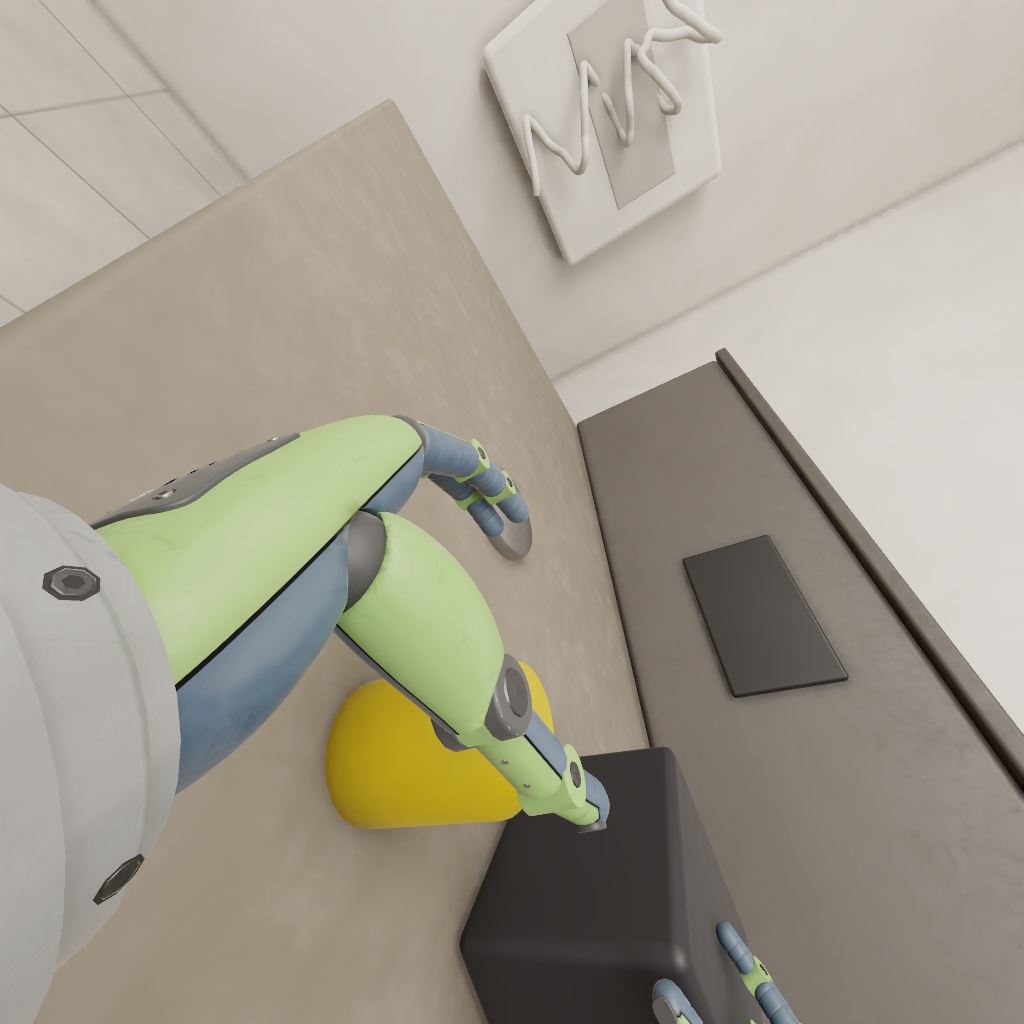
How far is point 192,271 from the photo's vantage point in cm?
27.6

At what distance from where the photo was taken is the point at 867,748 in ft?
2.372

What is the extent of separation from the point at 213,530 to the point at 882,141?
2473 mm

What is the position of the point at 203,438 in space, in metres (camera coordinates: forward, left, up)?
(0.242, 0.192, 0.046)

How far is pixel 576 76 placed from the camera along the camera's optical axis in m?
1.239

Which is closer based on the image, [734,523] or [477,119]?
[734,523]

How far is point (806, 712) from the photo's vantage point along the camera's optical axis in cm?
79.2

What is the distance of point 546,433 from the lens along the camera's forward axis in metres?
1.103

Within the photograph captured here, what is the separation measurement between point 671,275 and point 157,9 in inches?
77.60

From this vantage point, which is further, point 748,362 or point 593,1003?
point 748,362

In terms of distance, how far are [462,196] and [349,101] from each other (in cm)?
44.9

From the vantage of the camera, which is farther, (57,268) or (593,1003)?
(57,268)

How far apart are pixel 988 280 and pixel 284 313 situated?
2.059 metres

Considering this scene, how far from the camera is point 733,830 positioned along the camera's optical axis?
753 millimetres

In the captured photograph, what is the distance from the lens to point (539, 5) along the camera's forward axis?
113.3 centimetres

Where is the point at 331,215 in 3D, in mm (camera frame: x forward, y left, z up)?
(474, 220, 361)

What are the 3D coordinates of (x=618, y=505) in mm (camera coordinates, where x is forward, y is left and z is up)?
(1307, -358, 22)

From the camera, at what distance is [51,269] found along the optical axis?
0.841 metres

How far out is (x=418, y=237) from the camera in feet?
2.378

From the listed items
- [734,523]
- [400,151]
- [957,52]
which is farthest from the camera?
[957,52]

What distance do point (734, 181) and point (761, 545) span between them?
1534 millimetres

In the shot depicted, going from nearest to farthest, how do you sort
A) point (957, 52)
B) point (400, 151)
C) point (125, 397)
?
1. point (125, 397)
2. point (400, 151)
3. point (957, 52)

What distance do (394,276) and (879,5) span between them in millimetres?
1945
